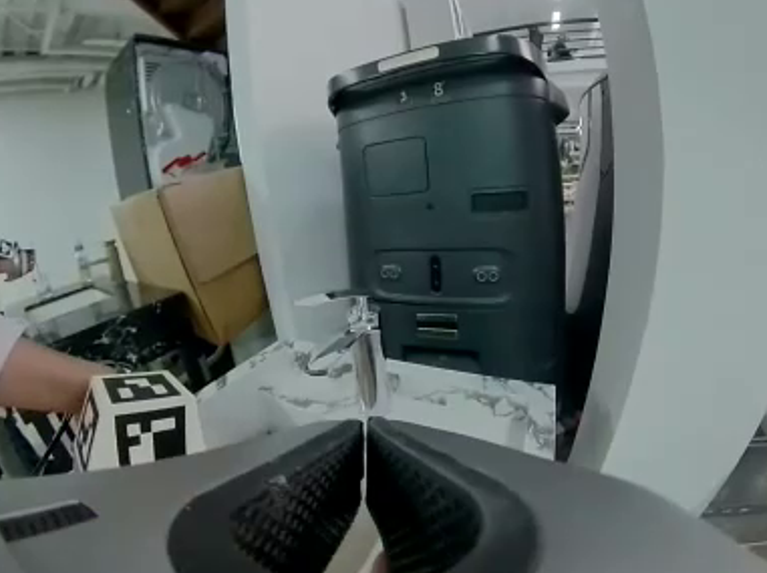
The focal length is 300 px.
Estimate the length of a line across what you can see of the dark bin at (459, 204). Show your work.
Real span ≈ 52.5 cm
Edge pixels: (345, 209), (562, 209)
Apparent span = 562 − 345 = 217 px
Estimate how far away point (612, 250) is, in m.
0.438
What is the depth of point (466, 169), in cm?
61.5
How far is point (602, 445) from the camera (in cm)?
33.8
